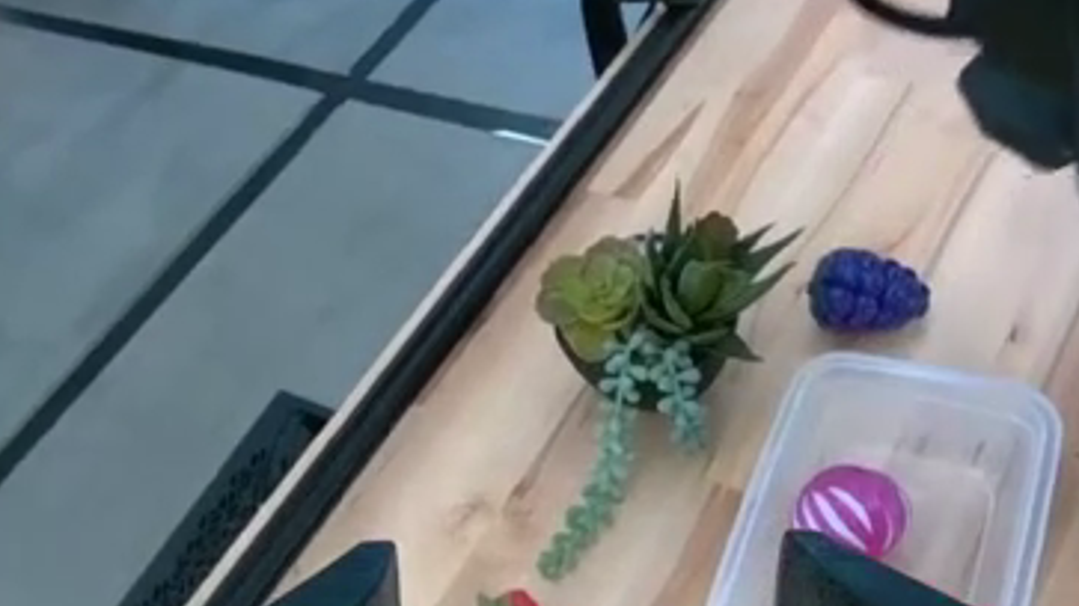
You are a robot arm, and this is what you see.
Would a leftward swipe starting at the pink ball, as seen by the camera, head toward the succulent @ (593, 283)?
a) yes
b) no
Answer:
a) yes
To drag a cursor across this photo from the pink ball to the succulent, which way would you move the mouse, right or left?
a) right
b) left
Answer:
b) left
